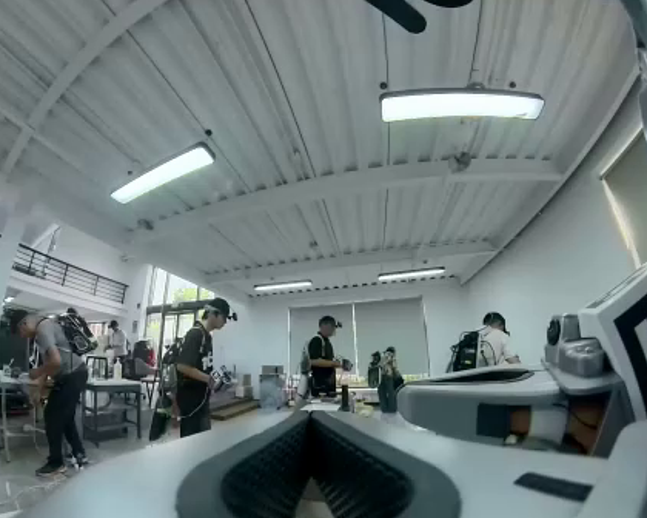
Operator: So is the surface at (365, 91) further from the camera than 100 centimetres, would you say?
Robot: Yes.
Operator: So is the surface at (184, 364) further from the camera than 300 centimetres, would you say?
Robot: No.
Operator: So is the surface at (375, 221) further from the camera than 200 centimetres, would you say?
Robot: Yes.
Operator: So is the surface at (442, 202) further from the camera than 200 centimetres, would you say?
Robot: Yes.
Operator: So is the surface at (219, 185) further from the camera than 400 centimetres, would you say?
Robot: No.
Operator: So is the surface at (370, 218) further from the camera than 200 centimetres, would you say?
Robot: Yes.
